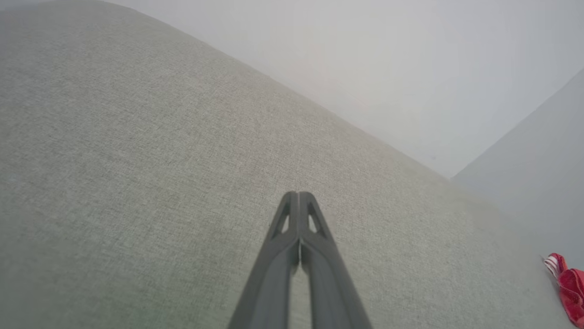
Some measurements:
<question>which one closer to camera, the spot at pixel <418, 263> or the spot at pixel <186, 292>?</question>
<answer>Looks like the spot at pixel <186, 292>.</answer>
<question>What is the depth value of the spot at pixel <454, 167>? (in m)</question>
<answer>Roughly 0.753 m from the viewpoint.</answer>
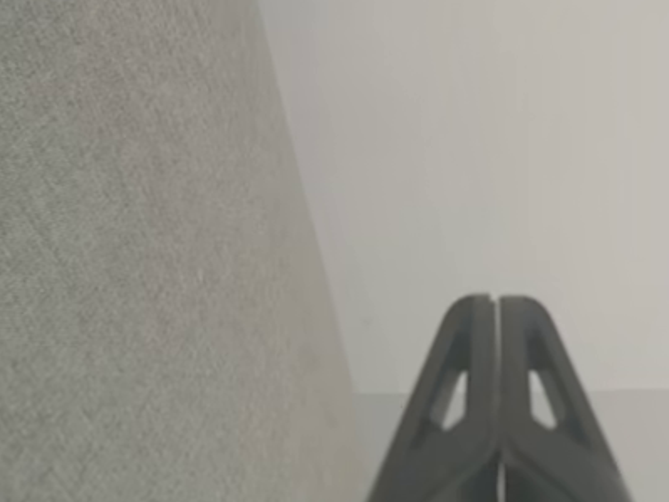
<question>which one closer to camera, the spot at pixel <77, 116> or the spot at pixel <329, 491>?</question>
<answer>Looks like the spot at pixel <77, 116>.</answer>
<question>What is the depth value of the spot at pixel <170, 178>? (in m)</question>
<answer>Roughly 0.287 m from the viewpoint.</answer>
